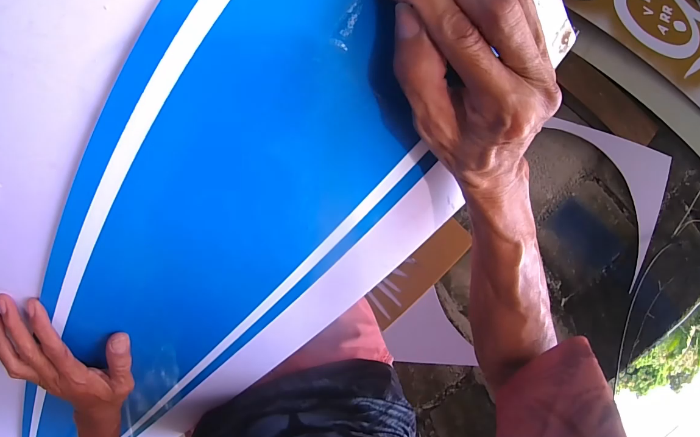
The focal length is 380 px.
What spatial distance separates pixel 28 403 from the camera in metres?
0.298

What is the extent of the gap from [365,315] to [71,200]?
446 millimetres

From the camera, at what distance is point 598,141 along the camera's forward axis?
0.781 metres

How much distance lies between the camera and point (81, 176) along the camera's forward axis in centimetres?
16.0

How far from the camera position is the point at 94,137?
15.0cm

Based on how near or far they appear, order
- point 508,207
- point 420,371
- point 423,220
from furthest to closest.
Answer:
point 420,371 → point 423,220 → point 508,207

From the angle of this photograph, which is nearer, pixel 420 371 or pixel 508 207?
pixel 508 207

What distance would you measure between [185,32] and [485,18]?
0.422 feet

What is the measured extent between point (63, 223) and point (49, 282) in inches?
2.49

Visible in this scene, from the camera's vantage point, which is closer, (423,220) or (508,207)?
(508,207)

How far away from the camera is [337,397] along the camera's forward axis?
45.8 cm

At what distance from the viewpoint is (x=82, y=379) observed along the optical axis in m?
0.238

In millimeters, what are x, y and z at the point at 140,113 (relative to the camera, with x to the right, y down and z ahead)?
(-98, -52, 154)

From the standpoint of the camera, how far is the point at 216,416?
17.62 inches

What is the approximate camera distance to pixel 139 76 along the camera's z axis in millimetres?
142

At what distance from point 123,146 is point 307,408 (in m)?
0.372

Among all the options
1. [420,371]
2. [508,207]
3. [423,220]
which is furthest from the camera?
[420,371]

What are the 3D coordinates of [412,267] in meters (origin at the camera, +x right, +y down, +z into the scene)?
(0.178, 0.136, 1.048)

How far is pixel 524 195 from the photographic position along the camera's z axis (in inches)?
9.61

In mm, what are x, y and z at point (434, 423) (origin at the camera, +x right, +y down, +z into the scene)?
(250, 547, 893)

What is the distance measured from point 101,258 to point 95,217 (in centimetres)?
3.7

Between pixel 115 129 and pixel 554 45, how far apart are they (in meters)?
0.298
